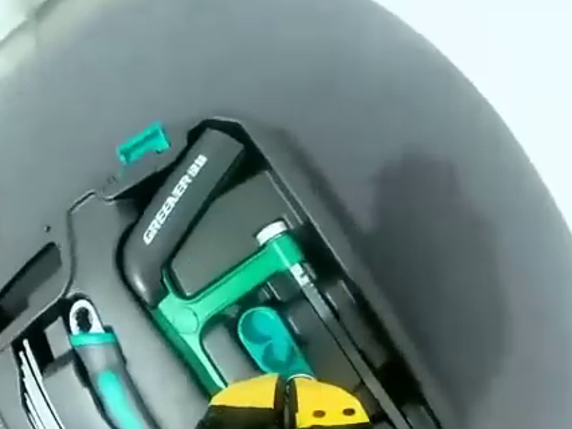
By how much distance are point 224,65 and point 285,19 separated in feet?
0.288

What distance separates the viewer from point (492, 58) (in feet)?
0.650

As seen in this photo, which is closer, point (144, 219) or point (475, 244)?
point (144, 219)

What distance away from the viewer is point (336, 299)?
0.116 m

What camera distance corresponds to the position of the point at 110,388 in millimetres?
95

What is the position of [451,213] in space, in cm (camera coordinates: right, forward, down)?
(10.4, 15.7, -0.3)

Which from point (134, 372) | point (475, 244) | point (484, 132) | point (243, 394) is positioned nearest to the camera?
point (243, 394)

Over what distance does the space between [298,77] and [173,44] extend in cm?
12.9

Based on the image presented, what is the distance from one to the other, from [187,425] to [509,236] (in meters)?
0.221

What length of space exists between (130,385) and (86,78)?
28.0cm

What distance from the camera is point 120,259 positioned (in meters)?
0.117

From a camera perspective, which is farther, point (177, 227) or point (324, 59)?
point (324, 59)

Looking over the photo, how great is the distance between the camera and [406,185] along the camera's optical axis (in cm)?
16.3

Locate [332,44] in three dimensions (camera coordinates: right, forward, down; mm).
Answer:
(39, 214, -150)

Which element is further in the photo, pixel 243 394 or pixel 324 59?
pixel 324 59

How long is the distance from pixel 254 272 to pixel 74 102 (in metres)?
0.246

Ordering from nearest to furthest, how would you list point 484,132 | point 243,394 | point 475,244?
point 243,394 < point 475,244 < point 484,132

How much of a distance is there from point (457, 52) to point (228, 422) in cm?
35.3

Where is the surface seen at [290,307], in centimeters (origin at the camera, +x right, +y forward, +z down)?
(0.2, 11.6, 4.0)

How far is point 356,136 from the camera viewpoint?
176 millimetres

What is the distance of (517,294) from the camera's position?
0.135m

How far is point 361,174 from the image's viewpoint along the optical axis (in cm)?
16.5

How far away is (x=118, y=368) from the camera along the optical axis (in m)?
0.099
